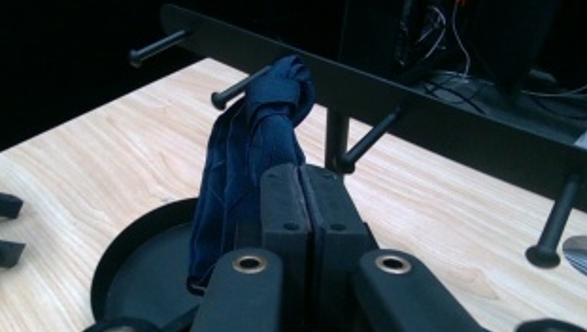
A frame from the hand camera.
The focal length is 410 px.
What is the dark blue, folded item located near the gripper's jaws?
A piece of fabric
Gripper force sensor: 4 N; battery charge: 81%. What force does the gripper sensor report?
The gripper force sensor reports 4 N.
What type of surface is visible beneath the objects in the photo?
The objects are on a light, wood-grained tabletop.
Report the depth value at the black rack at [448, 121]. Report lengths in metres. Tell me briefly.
The black rack at [448, 121] is at a depth of 0.164 metres.
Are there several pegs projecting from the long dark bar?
Yes, several pegs project from the bar.
